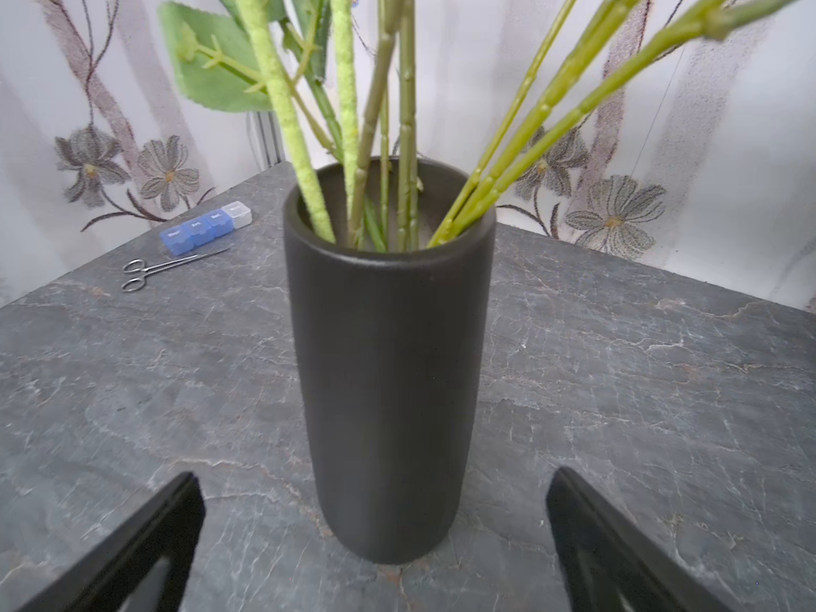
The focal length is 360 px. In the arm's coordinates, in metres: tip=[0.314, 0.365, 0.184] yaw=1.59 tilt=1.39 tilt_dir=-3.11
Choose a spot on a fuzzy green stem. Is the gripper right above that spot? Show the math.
Fuzzy green stem: pixel (309, 189)
Going straight down, the gripper lands: below the image
Error right in the image ≈ -0.018 m
Error up in the image ≈ 0.072 m
Image right, in the arm's axes = (cos(yaw), sin(yaw)) = (cos(1.59), sin(1.59)) = (-0.019, 1.000)
Image up, in the arm's axes = (-sin(yaw), cos(yaw)) = (-1.000, -0.019)
Move = error right × image right + error up × image up = -0.018 × (-0.019, 1.000) + 0.072 × (-1.000, -0.019) = (-0.072, -0.019) m
Target = tip + move = (0.314, 0.365) + (-0.072, -0.019) = (0.242, 0.346) m
Distance to move = √((-0.072)² + (-0.019)²) = 0.074 m
Lined up (within 0.02 m)? 0.074 ≥ 0.02, so no
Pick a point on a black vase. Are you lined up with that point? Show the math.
Black vase: pixel (387, 314)
Going straight down, the gripper lands: below the image
Error right in the image ≈ 0.007 m
Error up in the image ≈ 0.038 m
Image right, in the arm's axes = (cos(yaw), sin(yaw)) = (cos(1.59), sin(1.59)) = (-0.019, 1.000)
Image up, in the arm's axes = (-sin(yaw), cos(yaw)) = (-1.000, -0.019)
Move = error right × image right + error up × image up = 0.007 × (-0.019, 1.000) + 0.038 × (-1.000, -0.019) = (-0.038, 0.006) m
Target = tip + move = (0.314, 0.365) + (-0.038, 0.006) = (0.276, 0.371) m
Distance to move = √((-0.038)² + 0.006²) = 0.038 m
Lined up (within 0.02 m)? 0.038 ≥ 0.02, so no
